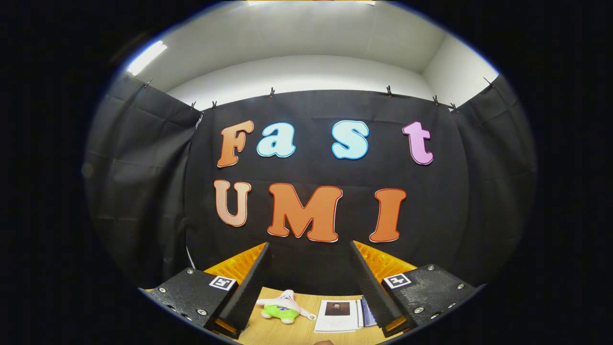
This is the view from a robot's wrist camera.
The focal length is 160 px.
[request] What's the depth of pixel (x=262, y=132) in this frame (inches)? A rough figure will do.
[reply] 37in.
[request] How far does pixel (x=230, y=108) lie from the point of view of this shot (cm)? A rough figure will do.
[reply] 107cm.
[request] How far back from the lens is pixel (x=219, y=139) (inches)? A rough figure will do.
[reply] 39in.
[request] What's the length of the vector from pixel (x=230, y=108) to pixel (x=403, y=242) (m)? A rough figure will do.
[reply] 1.63m.
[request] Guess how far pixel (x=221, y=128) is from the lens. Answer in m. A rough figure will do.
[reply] 1.02m.
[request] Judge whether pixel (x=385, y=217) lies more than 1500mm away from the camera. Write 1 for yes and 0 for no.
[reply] 0
